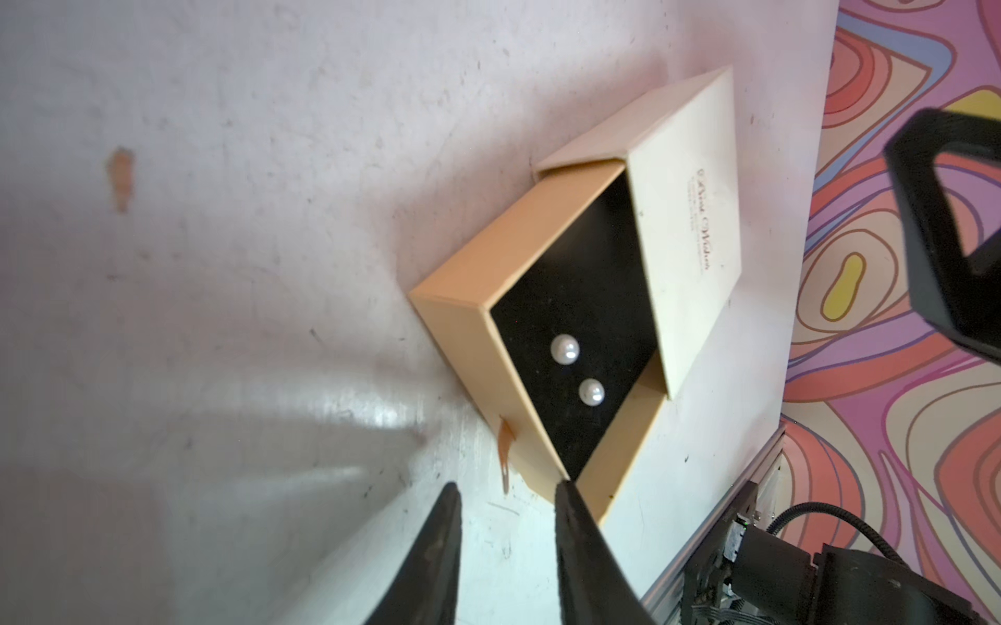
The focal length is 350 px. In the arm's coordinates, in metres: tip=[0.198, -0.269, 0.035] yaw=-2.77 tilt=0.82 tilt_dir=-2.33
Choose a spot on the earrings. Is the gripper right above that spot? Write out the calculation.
Earrings: pixel (566, 350)
Going straight down, the gripper lands at: (452, 466)
Error right in the image ≈ 0.021 m
Error up in the image ≈ 0.037 m
Image right, in the arm's axes = (cos(yaw), sin(yaw)) = (cos(-2.77), sin(-2.77)) = (-0.932, -0.363)
Image up, in the arm's axes = (-sin(yaw), cos(yaw)) = (0.363, -0.932)
Move = error right × image right + error up × image up = 0.021 × (-0.932, -0.363) + 0.037 × (0.363, -0.932) = (-0.006, -0.042) m
Goal = tip + move = (0.198, -0.269) + (-0.006, -0.042) = (0.192, -0.311) m
Length of the move = √((-0.006)² + (-0.042)²) = 0.042 m
Lined up (within 0.02 m)? 0.042 ≥ 0.02, so no
